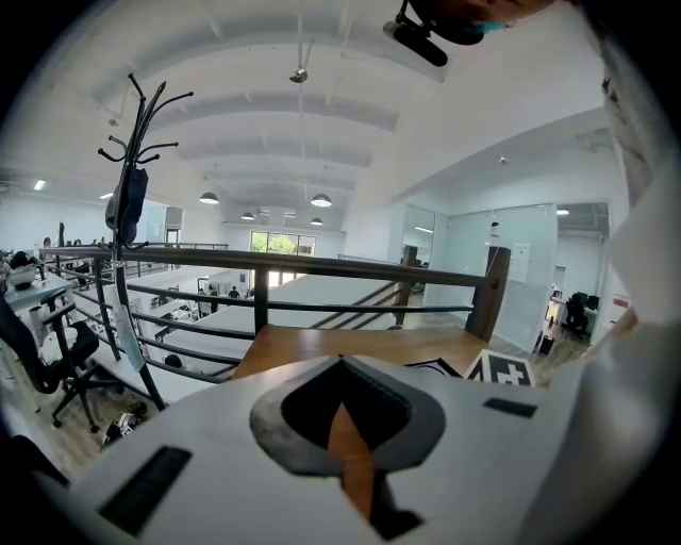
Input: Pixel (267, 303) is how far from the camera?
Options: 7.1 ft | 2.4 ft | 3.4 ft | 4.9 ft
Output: 2.4 ft
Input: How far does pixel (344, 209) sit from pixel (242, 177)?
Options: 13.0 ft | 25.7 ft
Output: 13.0 ft
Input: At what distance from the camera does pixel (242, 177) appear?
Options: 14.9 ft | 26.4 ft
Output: 14.9 ft
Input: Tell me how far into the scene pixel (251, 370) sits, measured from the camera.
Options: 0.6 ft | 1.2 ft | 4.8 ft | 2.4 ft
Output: 1.2 ft
